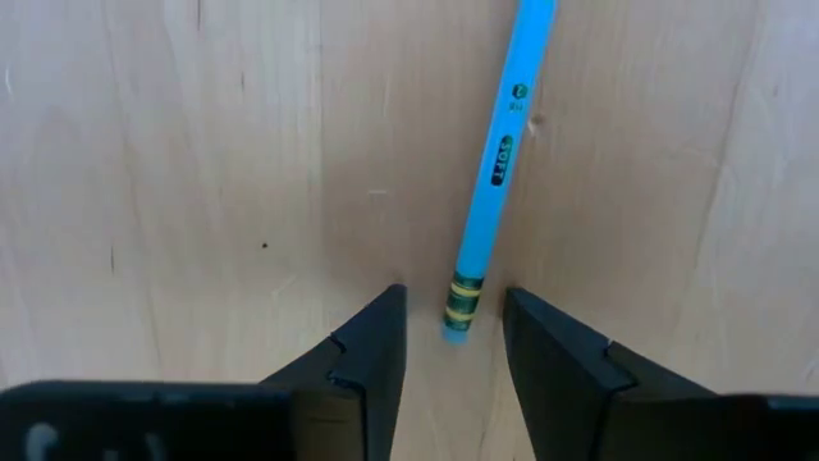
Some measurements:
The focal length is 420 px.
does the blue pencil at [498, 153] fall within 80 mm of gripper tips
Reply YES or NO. YES.
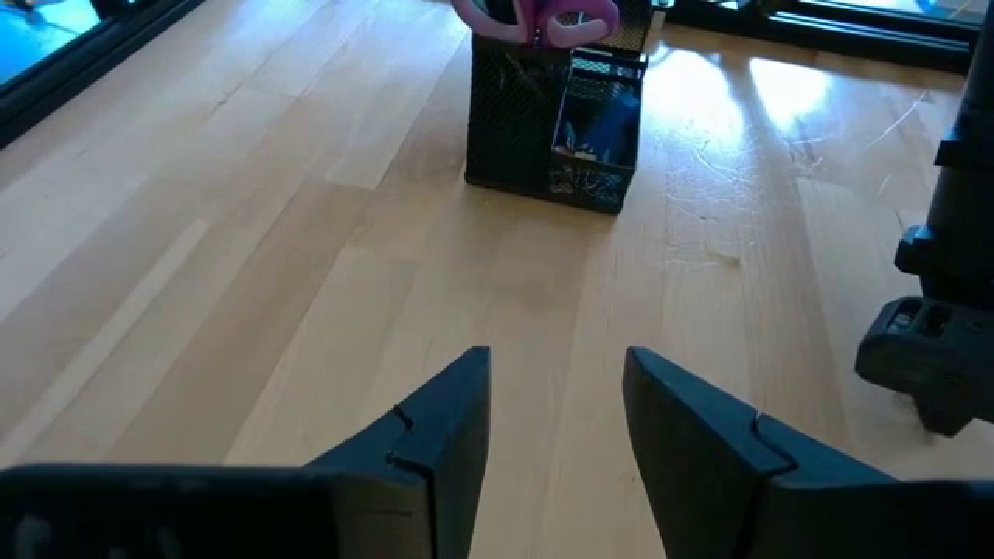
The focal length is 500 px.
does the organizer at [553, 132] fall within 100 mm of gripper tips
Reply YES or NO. NO.
